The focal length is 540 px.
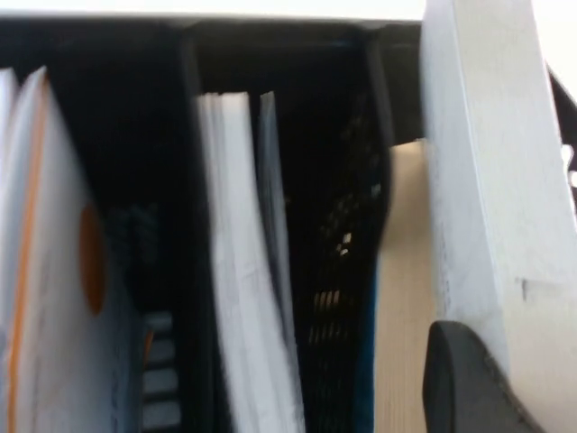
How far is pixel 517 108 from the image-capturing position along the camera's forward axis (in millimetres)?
130

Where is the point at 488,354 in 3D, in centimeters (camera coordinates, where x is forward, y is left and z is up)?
(9.5, -3.5, -2.3)

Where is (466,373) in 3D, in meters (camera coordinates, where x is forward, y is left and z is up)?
(0.087, -0.029, -0.024)

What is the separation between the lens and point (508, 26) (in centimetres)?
13.7

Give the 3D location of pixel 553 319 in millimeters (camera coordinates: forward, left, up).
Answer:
(106, -52, -19)

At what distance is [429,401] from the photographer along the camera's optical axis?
0.11m

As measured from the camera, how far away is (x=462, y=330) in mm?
104

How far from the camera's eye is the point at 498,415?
7.5cm

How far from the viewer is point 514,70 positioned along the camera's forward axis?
13.3cm

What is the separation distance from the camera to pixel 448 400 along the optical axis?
8.4cm

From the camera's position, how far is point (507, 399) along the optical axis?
0.08m

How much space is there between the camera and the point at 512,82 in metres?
0.13

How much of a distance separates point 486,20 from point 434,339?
0.276 feet
